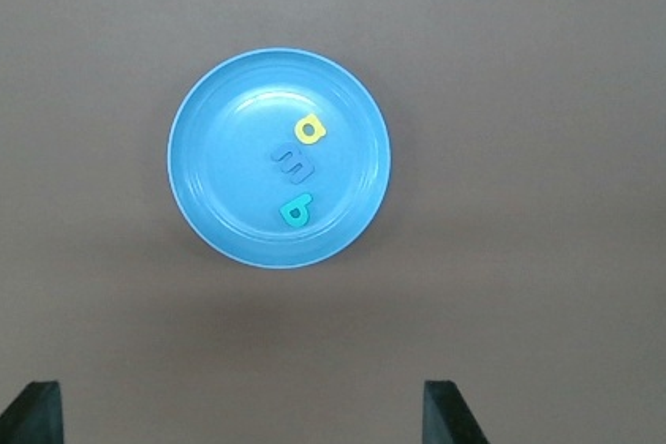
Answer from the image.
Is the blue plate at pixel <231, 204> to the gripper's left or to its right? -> Should be left.
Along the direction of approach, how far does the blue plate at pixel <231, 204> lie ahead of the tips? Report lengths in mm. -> 401 millimetres in the pointing direction.
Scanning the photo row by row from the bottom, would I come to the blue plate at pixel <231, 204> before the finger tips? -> No.
